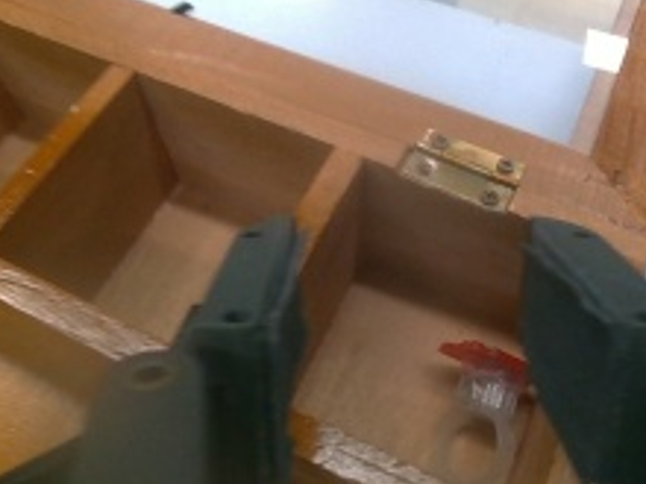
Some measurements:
Prompt: Of the two, the point at (415, 195) and the point at (162, 16), which is closest to the camera?
Response: The point at (415, 195)

Prompt: If I drew a straight line from the point at (415, 195) to the point at (4, 171), how long would it be? Round it. Don't use digits.
Response: Fourteen centimetres

Prompt: In this picture, how far from the camera is the point at (4, 171)? Round it. Don't use digits.
Response: Twenty-one centimetres

Prompt: closest to cam between the point at (33, 145) and the point at (444, 467)?
Response: The point at (444, 467)

Prompt: So how far away from us is the point at (133, 400) in this picture? Round it. Don't use digits.
Response: Seven centimetres

Prompt: Kindly provide the distance between the point at (33, 145) and the point at (83, 51). Round it. Don't use digits.
Response: Six centimetres

